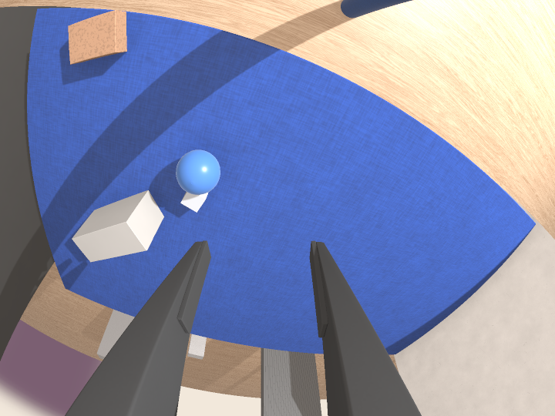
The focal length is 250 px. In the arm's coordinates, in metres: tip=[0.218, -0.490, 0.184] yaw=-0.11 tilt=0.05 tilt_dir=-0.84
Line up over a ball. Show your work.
Ball: at (198, 172)
Going straight down, the gripper lands at: (266, 109)
Gap right in the image ≈ -0.093 m
Gap up in the image ≈ -0.065 m
Image right, in the arm's axes = (cos(yaw), sin(yaw)) = (cos(-0.11), sin(-0.11)) = (0.994, -0.110)
Image up, in the arm's axes = (-sin(yaw), cos(yaw)) = (0.110, 0.994)
Move = gap right × image right + gap up × image up = -0.093 × (0.994, -0.110) + (-0.065) × (0.110, 0.994) = (-0.100, -0.054) m
New position = tip + move = (0.218, -0.490) + (-0.100, -0.054) = (0.118, -0.544) m
Length of the move = √((-0.100)² + (-0.054)²) = 0.114 m
Lined up before the move (within 0.02 m)? 0.114 ≥ 0.02, so no
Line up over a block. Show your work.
Block: at (119, 228)
Going straight down, the gripper lands at: (266, 109)
Gap right in the image ≈ -0.233 m
Gap up in the image ≈ -0.136 m
Image right, in the arm's axes = (cos(yaw), sin(yaw)) = (cos(-0.11), sin(-0.11)) = (0.994, -0.110)
Image up, in the arm's axes = (-sin(yaw), cos(yaw)) = (0.110, 0.994)
Move = gap right × image right + gap up × image up = -0.233 × (0.994, -0.110) + (-0.136) × (0.110, 0.994) = (-0.247, -0.110) m
New position = tip + move = (0.218, -0.490) + (-0.247, -0.110) = (-0.029, -0.600) m
Length of the move = √((-0.247)² + (-0.110)²) = 0.270 m
Lined up before the move (within 0.02 m)? 0.270 ≥ 0.02, so no
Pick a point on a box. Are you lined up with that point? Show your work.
Box: at (98, 37)
Going straight down, the gripper lands at: (266, 109)
Gap right in the image ≈ -0.229 m
Gap up in the image ≈ 0.147 m
Image right, in the arm's axes = (cos(yaw), sin(yaw)) = (cos(-0.11), sin(-0.11)) = (0.994, -0.110)
Image up, in the arm's axes = (-sin(yaw), cos(yaw)) = (0.110, 0.994)
Move = gap right × image right + gap up × image up = -0.229 × (0.994, -0.110) + 0.147 × (0.110, 0.994) = (-0.211, 0.171) m
New position = tip + move = (0.218, -0.490) + (-0.211, 0.171) = (0.007, -0.319) m
Length of the move = √((-0.211)² + 0.171²) = 0.272 m
Lined up (within 0.02 m)? 0.272 ≥ 0.02, so no
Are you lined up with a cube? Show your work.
Cube: at (193, 200)
Going straight down, the gripper lands at: (266, 109)
Gap right in the image ≈ -0.120 m
Gap up in the image ≈ -0.130 m
Image right, in the arm's axes = (cos(yaw), sin(yaw)) = (cos(-0.11), sin(-0.11)) = (0.994, -0.110)
Image up, in the arm's axes = (-sin(yaw), cos(yaw)) = (0.110, 0.994)
Move = gap right × image right + gap up × image up = -0.120 × (0.994, -0.110) + (-0.130) × (0.110, 0.994) = (-0.134, -0.116) m
New position = tip + move = (0.218, -0.490) + (-0.134, -0.116) = (0.084, -0.606) m
Length of the move = √((-0.134)² + (-0.116)²) = 0.177 m
Lined up (within 0.02 m)? 0.177 ≥ 0.02, so no
